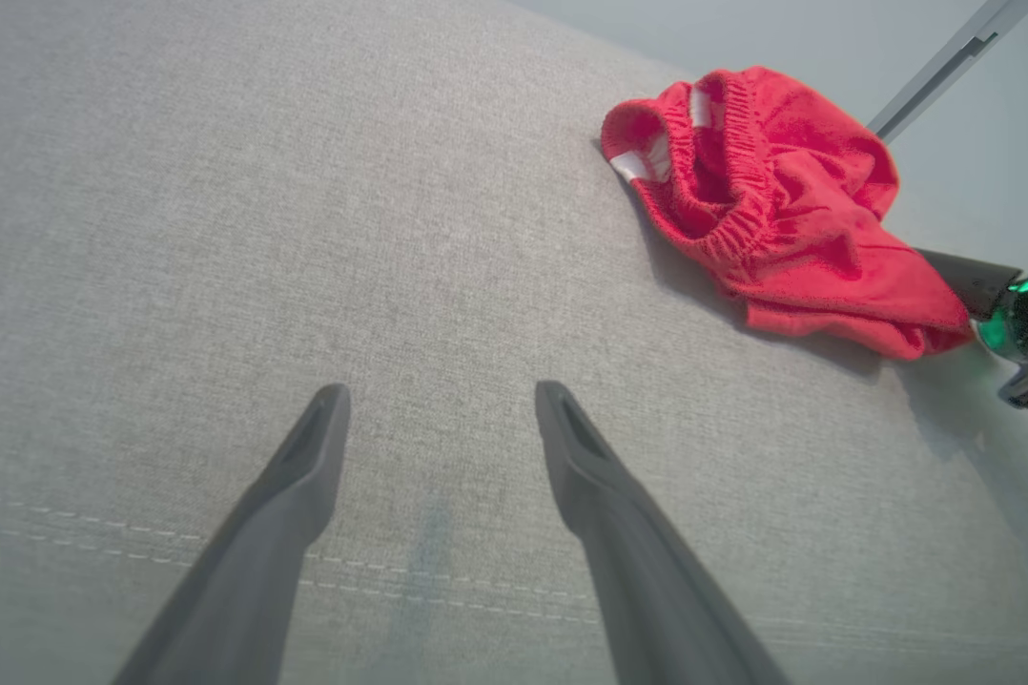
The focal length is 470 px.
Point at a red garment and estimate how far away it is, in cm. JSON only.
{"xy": [762, 177], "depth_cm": 19.5}
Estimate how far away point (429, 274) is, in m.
0.169
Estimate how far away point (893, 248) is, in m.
0.197
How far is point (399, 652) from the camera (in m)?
0.122
